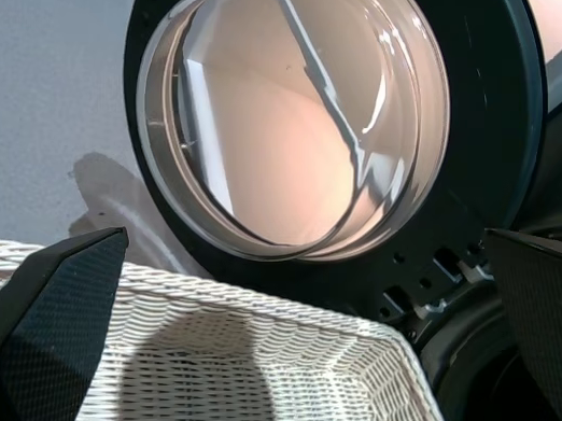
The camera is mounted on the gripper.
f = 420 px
I'd like the distance from the camera to the spot at pixel (312, 23).
0.32 metres
Range to the spot at pixel (216, 376)?
0.30 metres
Checking: how far is the spot at pixel (216, 376) from the spot at pixel (491, 86)?
0.28 metres
How far off is the spot at pixel (491, 86) from whoever took this picture?
0.29 metres
Which object lies further away from the lens, the spot at pixel (430, 255) or the spot at pixel (6, 22)?
the spot at pixel (6, 22)
Tell me the distance between the camera and the spot at pixel (518, 76).
0.28 metres
Are the camera and the spot at pixel (103, 128) less than 1 metre apart?
yep
Estimate how far the spot at pixel (518, 76) lies from the spot at pixel (103, 128) in the physical scene.
0.75 metres
